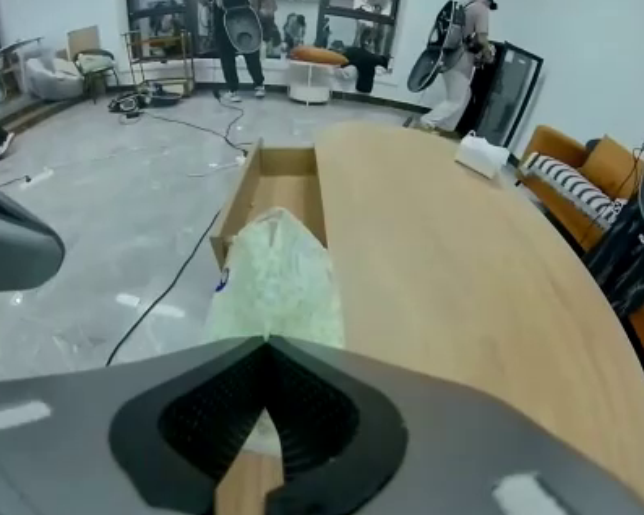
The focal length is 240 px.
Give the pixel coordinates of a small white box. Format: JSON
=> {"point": [484, 156]}
